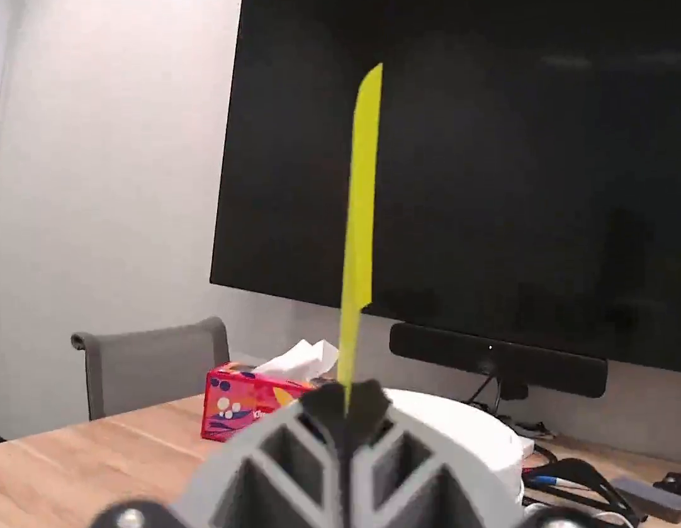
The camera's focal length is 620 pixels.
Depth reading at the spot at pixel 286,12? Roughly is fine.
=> The camera is 1.6 metres from the spot at pixel 286,12.
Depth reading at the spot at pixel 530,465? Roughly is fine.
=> The camera is 1.1 metres from the spot at pixel 530,465.
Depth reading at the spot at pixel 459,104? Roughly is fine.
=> The camera is 1.3 metres from the spot at pixel 459,104.
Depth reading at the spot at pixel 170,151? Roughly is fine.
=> The camera is 2.0 metres from the spot at pixel 170,151.
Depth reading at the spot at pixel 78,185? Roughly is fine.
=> The camera is 2.2 metres from the spot at pixel 78,185.
